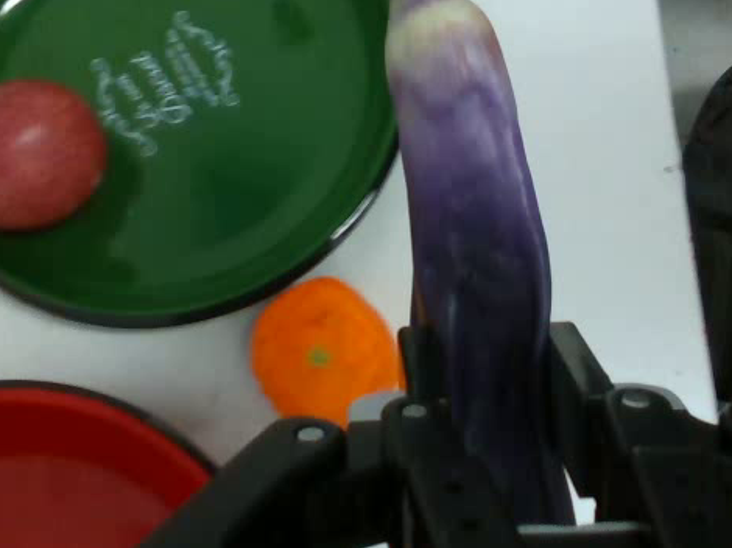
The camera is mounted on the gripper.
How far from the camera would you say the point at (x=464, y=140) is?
18.5 centimeters

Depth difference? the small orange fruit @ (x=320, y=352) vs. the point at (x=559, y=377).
17.8 centimeters

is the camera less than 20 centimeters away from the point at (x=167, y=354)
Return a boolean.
false

